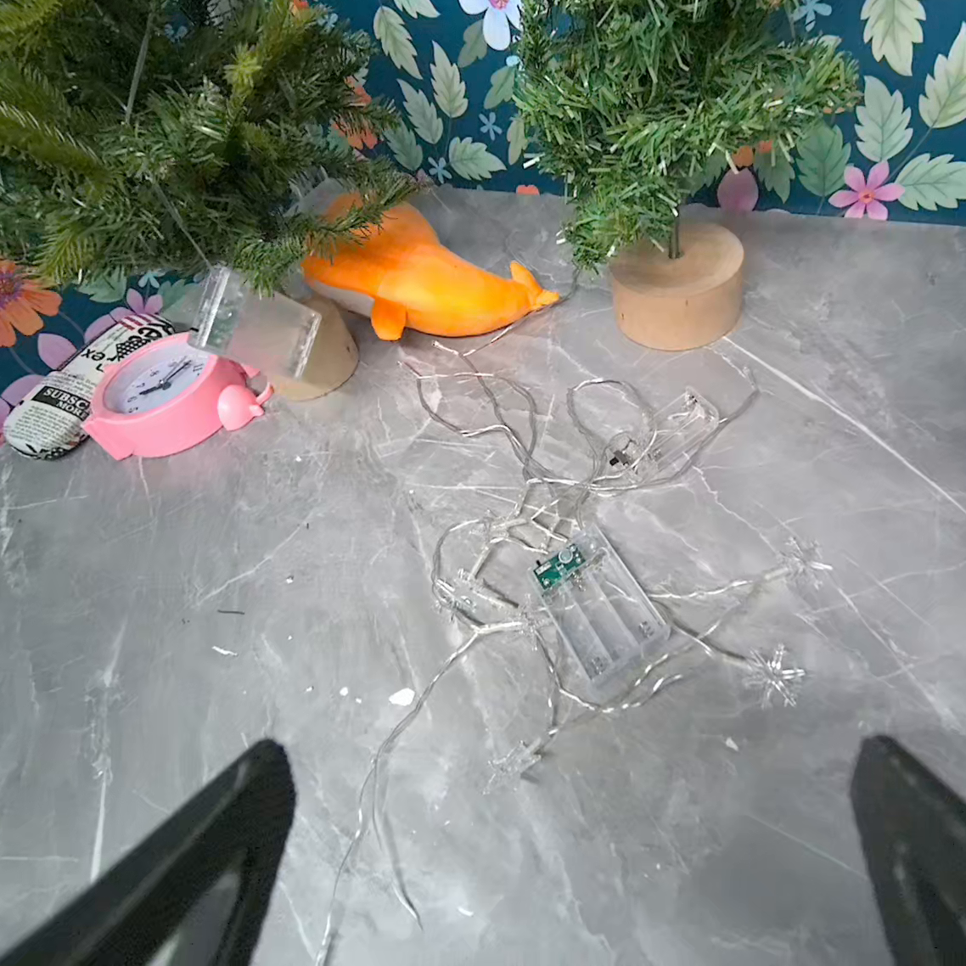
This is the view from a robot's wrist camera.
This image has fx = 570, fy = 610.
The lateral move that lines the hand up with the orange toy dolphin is 14.0cm left.
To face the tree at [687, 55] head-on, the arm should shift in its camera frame up.
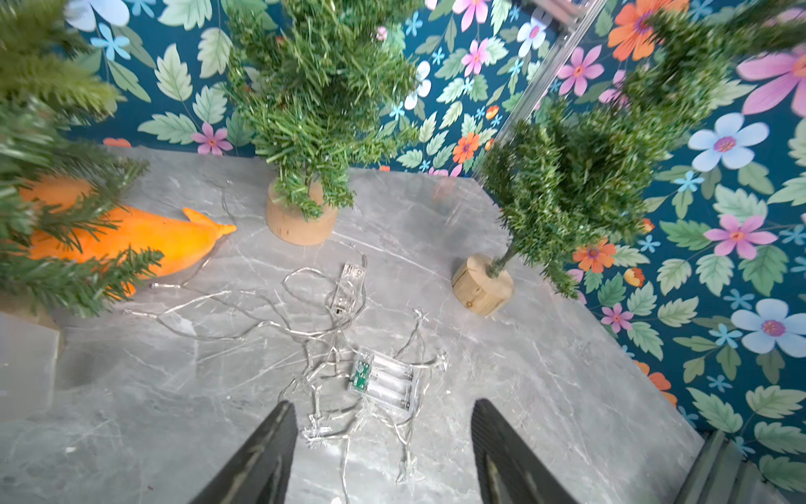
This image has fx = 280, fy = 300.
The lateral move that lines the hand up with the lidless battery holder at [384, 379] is 0.6cm left.
